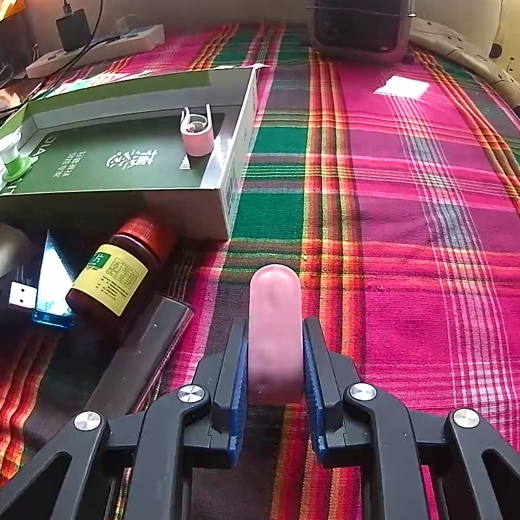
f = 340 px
**Question:** Can you tell how far the pink rounded capsule-shaped case is from the camera, in centimetres? A rough figure will do. Answer in JSON.
**Answer:** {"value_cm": 11}

**Question:** I'm curious how long the pink rounded capsule-shaped case is. Report lengths in centimetres. A rough figure will do. Answer in JSON.
**Answer:** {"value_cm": 5}

**Question:** Is the breadth of the pink rounded capsule-shaped case smaller than 0.7 cm? Answer in JSON.
**Answer:** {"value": false}

